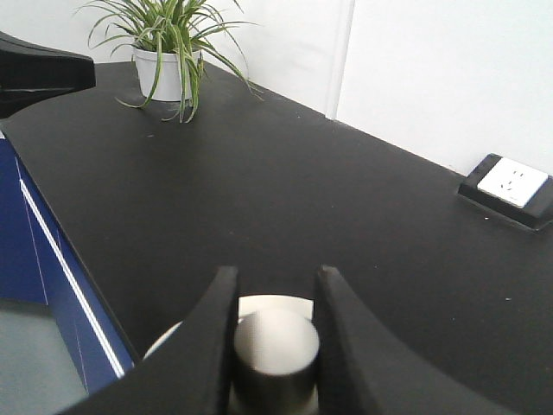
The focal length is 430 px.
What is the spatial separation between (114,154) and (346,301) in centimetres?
83.5

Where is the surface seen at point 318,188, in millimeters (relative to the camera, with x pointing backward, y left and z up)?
(-802, -80, 8)

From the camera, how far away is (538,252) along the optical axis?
681mm

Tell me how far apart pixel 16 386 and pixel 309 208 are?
1.088 meters

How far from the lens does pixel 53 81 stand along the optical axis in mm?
313

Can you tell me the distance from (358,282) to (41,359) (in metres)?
1.180

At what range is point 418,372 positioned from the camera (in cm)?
7.4

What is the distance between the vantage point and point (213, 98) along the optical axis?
1.222 metres

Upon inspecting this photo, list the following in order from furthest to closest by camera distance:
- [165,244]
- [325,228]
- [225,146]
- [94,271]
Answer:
1. [225,146]
2. [325,228]
3. [165,244]
4. [94,271]

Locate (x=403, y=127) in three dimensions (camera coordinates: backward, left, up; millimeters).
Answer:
(-1003, -299, 155)

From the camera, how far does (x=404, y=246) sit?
0.661 metres

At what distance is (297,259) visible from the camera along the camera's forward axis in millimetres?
609

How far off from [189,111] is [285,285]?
686 millimetres

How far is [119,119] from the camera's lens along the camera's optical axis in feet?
3.337

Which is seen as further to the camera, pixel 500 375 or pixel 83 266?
pixel 83 266

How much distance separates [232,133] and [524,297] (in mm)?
671

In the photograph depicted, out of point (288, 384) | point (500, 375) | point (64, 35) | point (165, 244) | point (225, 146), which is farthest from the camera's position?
point (64, 35)

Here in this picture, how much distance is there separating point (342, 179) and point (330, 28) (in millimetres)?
468

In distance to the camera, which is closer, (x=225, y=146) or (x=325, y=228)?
(x=325, y=228)

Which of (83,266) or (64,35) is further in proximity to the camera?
(64,35)

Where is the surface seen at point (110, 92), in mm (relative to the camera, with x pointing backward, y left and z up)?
(-1180, 456, 277)

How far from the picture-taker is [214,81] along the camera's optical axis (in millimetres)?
1371

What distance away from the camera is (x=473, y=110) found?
2.822 ft
